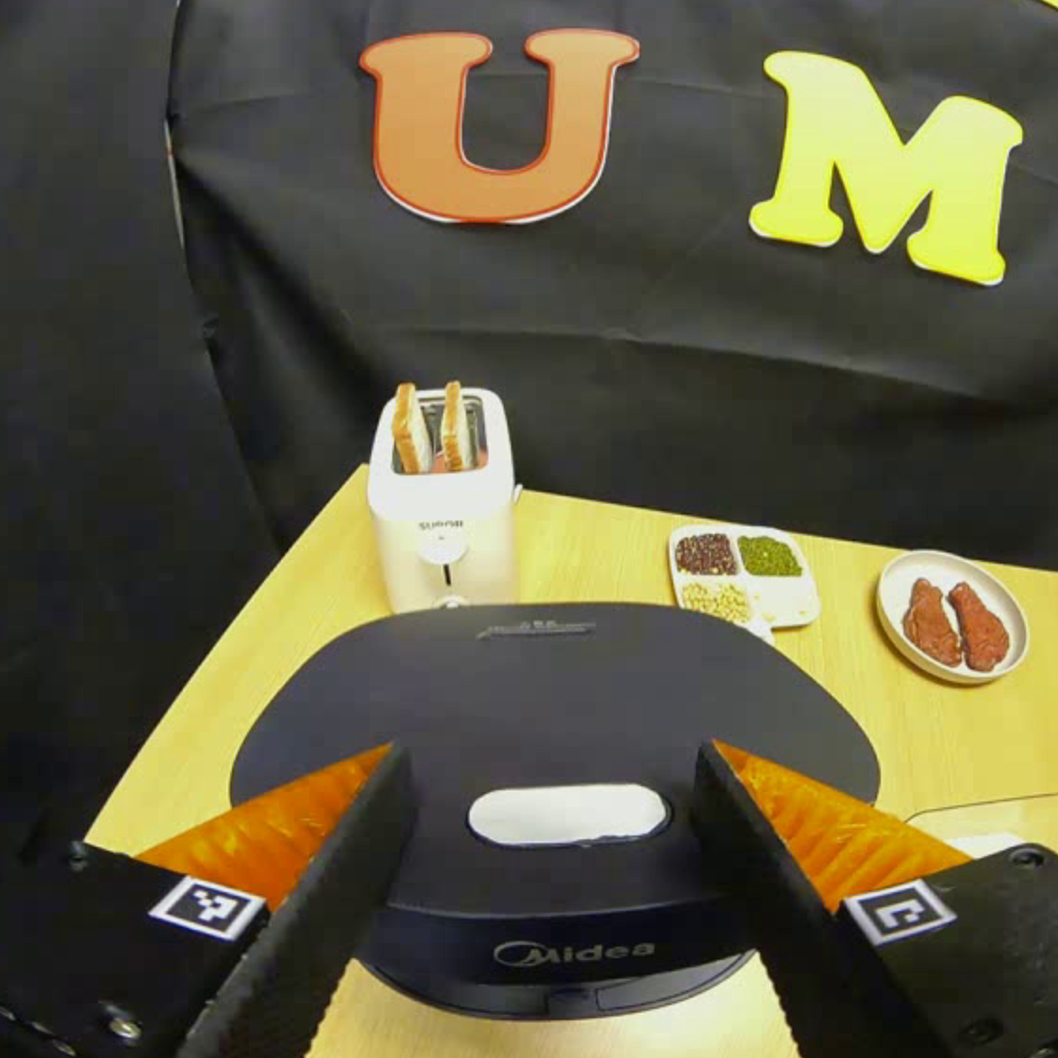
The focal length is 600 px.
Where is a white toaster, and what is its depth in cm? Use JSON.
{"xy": [442, 502], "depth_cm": 41.5}
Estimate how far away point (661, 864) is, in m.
0.120
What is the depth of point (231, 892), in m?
0.064
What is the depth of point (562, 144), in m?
0.521
